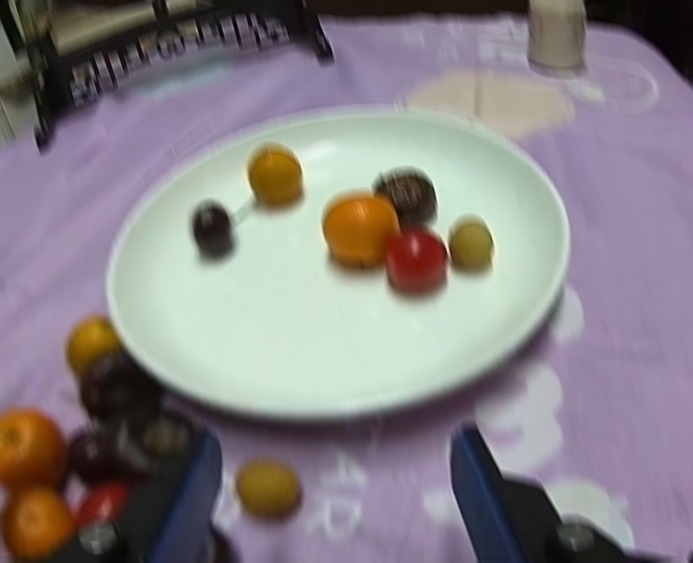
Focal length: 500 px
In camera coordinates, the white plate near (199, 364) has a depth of 23.8 centimeters.
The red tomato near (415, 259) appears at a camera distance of 24.5 centimeters.
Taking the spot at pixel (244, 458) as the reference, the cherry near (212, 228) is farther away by 8.0 centimeters.
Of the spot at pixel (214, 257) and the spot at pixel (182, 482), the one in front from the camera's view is the spot at pixel (182, 482).
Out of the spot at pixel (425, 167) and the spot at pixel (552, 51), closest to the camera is the spot at pixel (425, 167).
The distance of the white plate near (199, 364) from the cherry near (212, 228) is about 8.7 centimeters.
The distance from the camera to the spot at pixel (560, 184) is 32.0 centimeters.
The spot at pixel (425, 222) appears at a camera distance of 29.6 centimeters.
